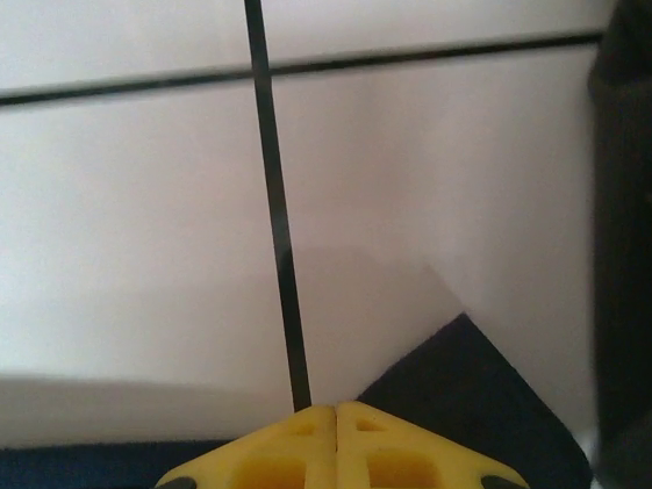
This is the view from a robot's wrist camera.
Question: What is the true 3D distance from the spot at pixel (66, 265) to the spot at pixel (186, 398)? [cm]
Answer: ~3.9cm

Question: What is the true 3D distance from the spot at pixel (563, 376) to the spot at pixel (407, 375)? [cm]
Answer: ~3.6cm

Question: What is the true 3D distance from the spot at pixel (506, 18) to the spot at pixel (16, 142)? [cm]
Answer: ~11.7cm

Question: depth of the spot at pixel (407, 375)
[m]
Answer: ~0.099m

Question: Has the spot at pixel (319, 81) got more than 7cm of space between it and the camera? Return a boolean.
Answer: true

